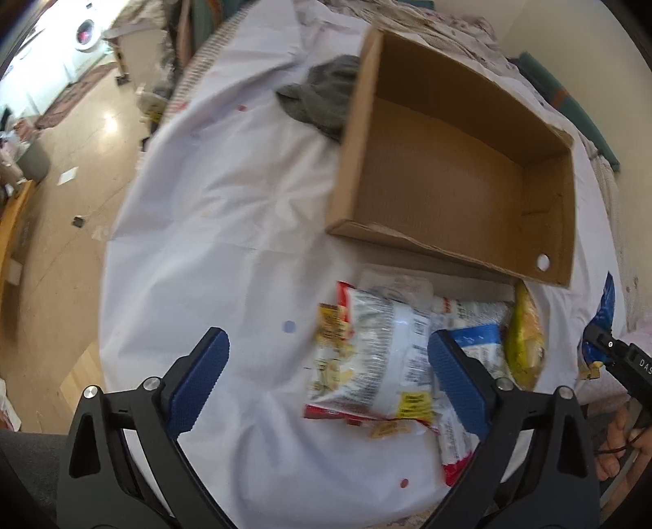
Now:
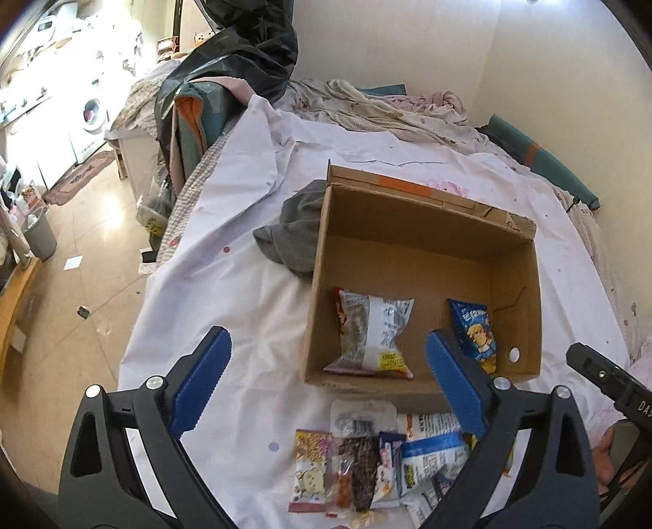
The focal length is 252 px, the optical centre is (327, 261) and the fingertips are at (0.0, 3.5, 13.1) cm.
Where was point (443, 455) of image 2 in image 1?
[485, 350]
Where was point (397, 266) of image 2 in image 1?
[439, 138]
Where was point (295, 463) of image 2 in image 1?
[316, 348]
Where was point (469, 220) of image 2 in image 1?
[518, 108]
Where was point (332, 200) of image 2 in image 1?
[380, 44]
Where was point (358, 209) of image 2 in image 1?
[406, 61]
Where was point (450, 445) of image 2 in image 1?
[491, 340]
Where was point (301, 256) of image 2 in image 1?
[332, 112]
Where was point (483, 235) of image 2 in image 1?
[524, 131]
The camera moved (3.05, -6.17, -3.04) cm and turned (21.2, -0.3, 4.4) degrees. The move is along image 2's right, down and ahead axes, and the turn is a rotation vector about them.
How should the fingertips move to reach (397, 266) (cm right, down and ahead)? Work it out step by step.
Same point in image 1: (439, 138)
Lens distortion: too large to triangulate
Depth ~ 32.2 cm
Right of the camera ~ 9.2 cm
Down from the camera ~ 0.7 cm
From the fingertips = (right, down, depth) - fingertips = (9.2, 0.7, 32.2) - (0.0, 3.5, 13.1) = (9.2, -2.8, 19.1) cm
Between the fingers? no
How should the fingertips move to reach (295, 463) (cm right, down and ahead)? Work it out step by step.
Same point in image 1: (316, 348)
Lens distortion: too large to triangulate
Depth ~ 18.7 cm
Right of the camera ~ -3.2 cm
Down from the camera ~ 20.0 cm
From the fingertips = (right, down, depth) - fingertips = (-3.2, 20.0, 18.7) - (0.0, 3.5, 13.1) = (-3.2, 16.5, 5.6) cm
Between the fingers? no
